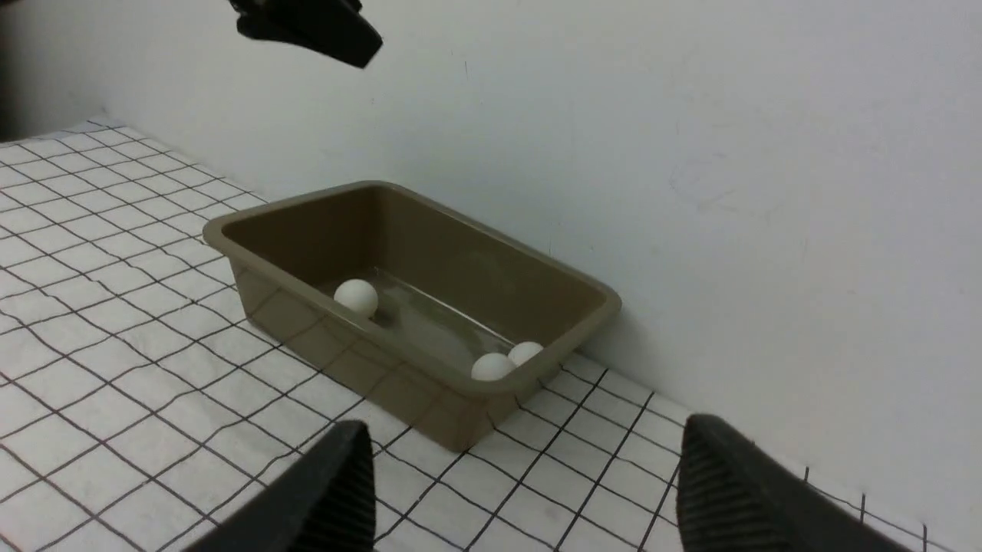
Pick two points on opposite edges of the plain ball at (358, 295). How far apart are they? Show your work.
Actual size ≈ 3.8 cm
Opposite edges: (339, 286), (378, 305)
Size in the image = √((378 - 339)² + (305 - 286)²) = 43 px
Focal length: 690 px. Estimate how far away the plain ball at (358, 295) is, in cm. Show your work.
Distance from the camera = focal length · actual size / size in the image = 690 · 3.8 / 43 = 61.0 cm
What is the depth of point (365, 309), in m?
0.624
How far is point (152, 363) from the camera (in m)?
0.542
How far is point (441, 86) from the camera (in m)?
0.667
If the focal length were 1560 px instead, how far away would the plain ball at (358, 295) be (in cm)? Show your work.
Distance from the camera = focal length · actual size / size in the image = 1560 · 3.8 / 43 = 137.9 cm
